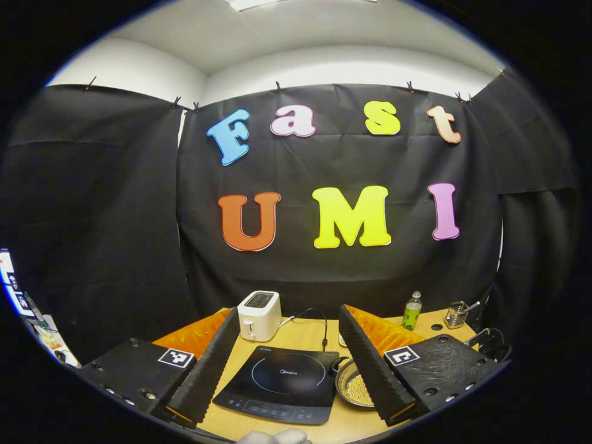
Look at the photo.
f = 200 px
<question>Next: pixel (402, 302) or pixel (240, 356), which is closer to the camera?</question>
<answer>Pixel (240, 356)</answer>
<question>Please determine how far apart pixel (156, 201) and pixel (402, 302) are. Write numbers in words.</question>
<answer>One hundred twenty-nine centimetres</answer>
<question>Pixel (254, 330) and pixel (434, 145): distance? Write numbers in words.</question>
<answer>One hundred nineteen centimetres</answer>
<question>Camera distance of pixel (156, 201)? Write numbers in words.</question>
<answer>Seventy-eight centimetres</answer>
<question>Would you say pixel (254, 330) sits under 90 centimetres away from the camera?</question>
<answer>Yes</answer>
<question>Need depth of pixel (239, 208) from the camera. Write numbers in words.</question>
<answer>Eighty-nine centimetres</answer>
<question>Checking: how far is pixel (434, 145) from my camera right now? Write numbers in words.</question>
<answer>Seventy-two centimetres</answer>
